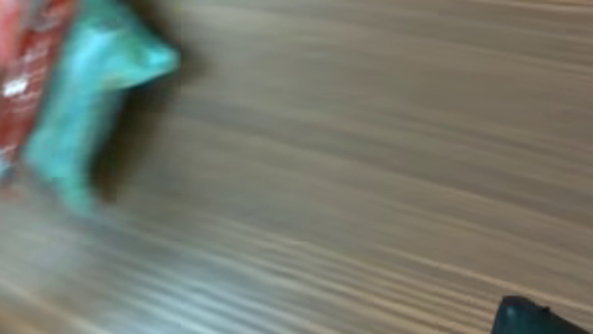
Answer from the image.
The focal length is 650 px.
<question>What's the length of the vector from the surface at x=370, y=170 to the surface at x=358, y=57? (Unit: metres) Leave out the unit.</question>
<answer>0.054</answer>
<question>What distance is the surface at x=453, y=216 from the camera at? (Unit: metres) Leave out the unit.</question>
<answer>0.316</answer>
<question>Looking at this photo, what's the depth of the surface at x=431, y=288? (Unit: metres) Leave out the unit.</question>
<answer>0.326</answer>
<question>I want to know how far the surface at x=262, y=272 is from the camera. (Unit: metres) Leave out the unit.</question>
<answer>0.357</answer>
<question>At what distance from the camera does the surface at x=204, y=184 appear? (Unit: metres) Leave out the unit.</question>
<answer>0.361</answer>
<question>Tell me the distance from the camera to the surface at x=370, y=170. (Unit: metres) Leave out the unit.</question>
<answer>0.325</answer>
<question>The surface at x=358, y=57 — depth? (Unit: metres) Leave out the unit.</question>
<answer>0.317</answer>
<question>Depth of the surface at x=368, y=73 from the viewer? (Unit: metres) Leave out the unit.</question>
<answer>0.317</answer>
